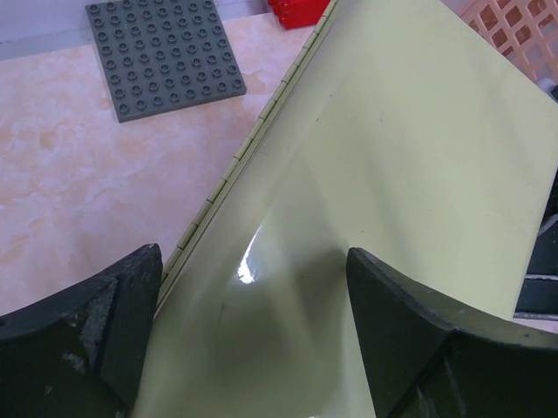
Find the difference in distance from the camera, the point at x=449, y=284 versus the point at x=125, y=313.
Options: 14.6 centimeters | 1.7 centimeters | 7.1 centimeters | 3.5 centimeters
Answer:
7.1 centimeters
I want to know how far the point at x=6, y=34 is from the camera.
Options: 34.8 centimeters | 68.3 centimeters
Answer:
34.8 centimeters
How far does the camera sit from the point at x=386, y=102?
Options: 12.3 centimeters | 8.7 centimeters | 24.9 centimeters | 17.5 centimeters
Answer:
17.5 centimeters
I'd like to know the distance between the point at x=325, y=48 and the point at x=144, y=372.
Options: 23.6 centimeters | 15.5 centimeters
Answer:
15.5 centimeters
What is the depth value of the point at x=289, y=296?
Options: 14.5 centimeters | 8.1 centimeters
Answer:
14.5 centimeters
I'd like the distance from the camera to the point at x=325, y=48.
Options: 35.5 centimeters | 8.8 centimeters | 71.3 centimeters | 17.6 centimeters
Answer:
17.6 centimeters
